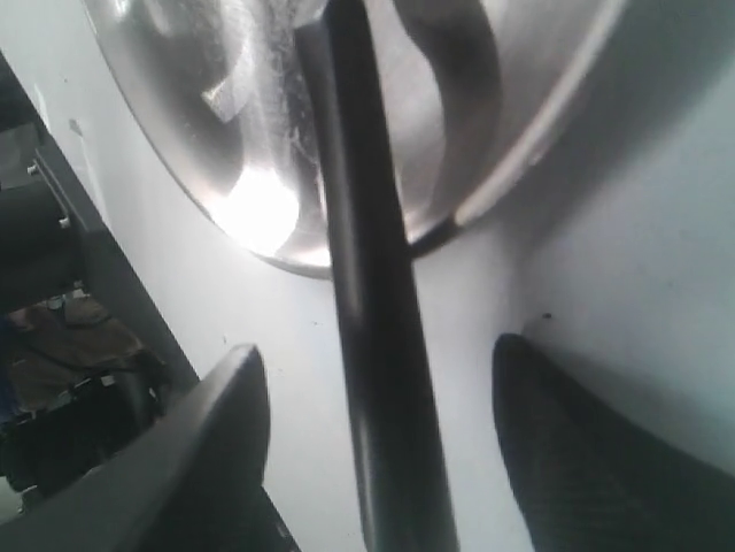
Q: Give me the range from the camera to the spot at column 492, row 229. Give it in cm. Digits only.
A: 12.6
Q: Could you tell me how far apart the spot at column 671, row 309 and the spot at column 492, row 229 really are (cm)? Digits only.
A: 3.9
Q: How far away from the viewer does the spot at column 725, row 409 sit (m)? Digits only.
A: 0.097
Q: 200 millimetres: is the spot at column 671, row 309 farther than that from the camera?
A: No.
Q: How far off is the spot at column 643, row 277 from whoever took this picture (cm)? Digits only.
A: 10.3
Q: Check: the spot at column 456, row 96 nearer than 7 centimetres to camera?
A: No.
